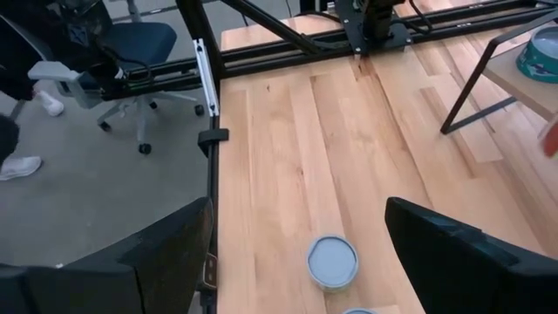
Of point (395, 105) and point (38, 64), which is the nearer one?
point (395, 105)

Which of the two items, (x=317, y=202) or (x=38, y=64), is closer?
(x=317, y=202)

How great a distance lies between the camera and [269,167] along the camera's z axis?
1.641ft

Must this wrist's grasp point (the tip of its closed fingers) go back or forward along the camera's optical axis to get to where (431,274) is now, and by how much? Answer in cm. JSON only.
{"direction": "back", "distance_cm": 2.6}

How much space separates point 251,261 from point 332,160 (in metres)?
0.21

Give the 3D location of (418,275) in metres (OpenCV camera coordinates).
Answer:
(0.045, 0.037, 0.089)

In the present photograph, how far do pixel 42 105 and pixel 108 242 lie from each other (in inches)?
53.74

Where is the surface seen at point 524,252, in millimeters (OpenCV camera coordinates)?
(58, 22, 65)

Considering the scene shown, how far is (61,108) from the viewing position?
199.3cm

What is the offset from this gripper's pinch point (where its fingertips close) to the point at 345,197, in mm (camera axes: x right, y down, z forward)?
(99, 43, 340)

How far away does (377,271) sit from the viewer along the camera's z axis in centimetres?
38.5

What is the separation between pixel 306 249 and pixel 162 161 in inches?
55.41

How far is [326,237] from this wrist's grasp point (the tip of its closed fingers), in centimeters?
27.9

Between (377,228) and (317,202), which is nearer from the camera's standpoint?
(377,228)

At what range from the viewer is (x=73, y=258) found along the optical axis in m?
1.38

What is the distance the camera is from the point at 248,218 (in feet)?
1.48

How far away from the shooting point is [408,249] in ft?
0.31

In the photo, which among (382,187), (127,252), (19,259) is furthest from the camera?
(19,259)

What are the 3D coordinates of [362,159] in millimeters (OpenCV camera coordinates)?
(146, 0, 482)

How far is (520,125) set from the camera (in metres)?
0.47

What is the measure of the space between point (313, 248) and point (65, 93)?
1594 millimetres

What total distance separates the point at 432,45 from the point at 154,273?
2.324 feet

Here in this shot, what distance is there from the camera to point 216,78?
63.0 centimetres

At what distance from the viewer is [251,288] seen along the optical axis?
0.40 m

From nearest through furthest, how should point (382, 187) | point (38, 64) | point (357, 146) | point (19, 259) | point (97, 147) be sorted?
point (382, 187), point (357, 146), point (38, 64), point (19, 259), point (97, 147)

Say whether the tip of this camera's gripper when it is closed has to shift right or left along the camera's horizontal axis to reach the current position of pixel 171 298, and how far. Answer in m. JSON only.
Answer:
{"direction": "left", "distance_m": 0.038}

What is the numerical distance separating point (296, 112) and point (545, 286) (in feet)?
1.71
